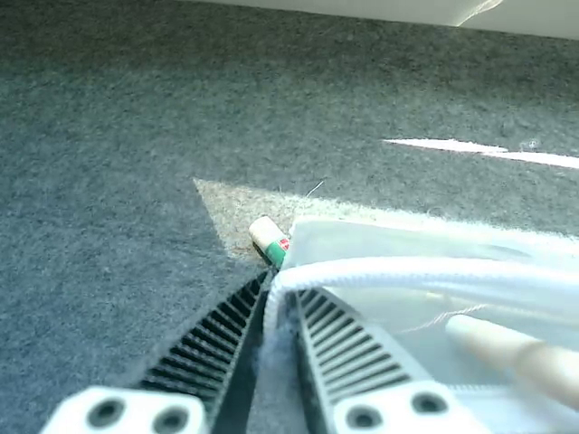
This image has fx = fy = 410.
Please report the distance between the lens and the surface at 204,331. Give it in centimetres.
About 10.3 cm.
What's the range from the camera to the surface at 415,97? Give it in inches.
About 14.8 in.
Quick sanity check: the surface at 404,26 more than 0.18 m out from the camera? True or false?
True.
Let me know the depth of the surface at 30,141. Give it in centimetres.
About 36.3 cm.
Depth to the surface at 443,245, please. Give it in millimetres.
About 297 mm.
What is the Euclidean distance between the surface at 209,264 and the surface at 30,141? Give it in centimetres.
About 20.9 cm.
